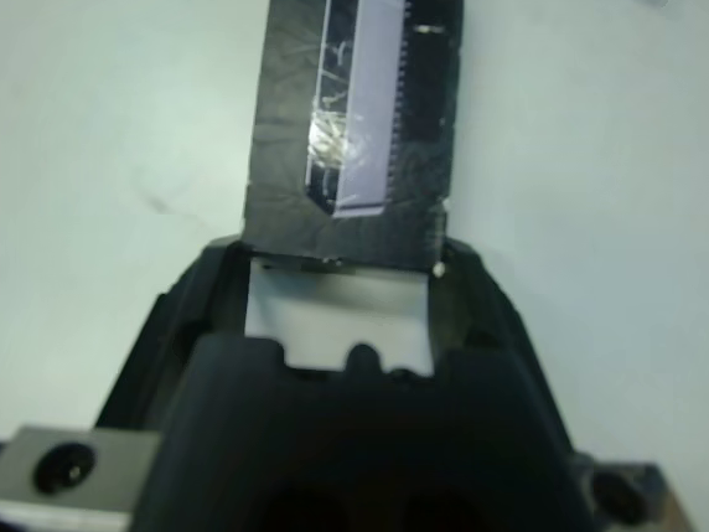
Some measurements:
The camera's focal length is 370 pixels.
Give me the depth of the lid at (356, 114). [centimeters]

Estimated at 9.9 centimeters.

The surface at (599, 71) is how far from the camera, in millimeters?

I'd estimate 138 millimeters.

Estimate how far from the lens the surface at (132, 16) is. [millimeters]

130 millimeters.

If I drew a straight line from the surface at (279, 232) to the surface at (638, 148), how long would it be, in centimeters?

13.0 centimeters

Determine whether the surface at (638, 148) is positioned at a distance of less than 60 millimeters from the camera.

no

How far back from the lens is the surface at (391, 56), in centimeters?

Around 10.1 centimeters.

